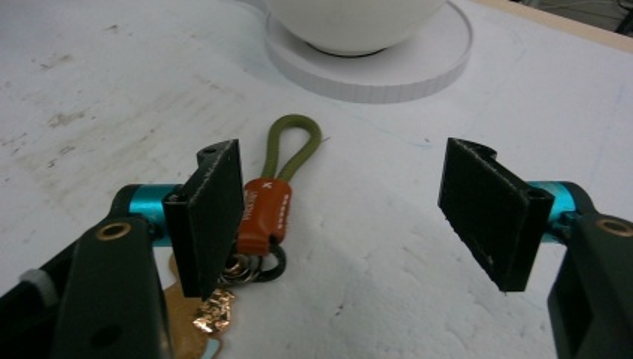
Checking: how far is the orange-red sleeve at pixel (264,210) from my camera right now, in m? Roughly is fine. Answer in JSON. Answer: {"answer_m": 0.15}
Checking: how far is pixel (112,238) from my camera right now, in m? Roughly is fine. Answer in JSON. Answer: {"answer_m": 0.07}
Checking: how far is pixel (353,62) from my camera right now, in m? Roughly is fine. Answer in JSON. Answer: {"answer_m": 0.23}
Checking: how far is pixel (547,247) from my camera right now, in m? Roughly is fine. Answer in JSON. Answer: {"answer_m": 0.16}
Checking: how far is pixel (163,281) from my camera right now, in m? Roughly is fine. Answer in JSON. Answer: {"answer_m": 0.15}
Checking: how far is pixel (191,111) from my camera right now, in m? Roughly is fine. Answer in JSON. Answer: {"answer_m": 0.22}
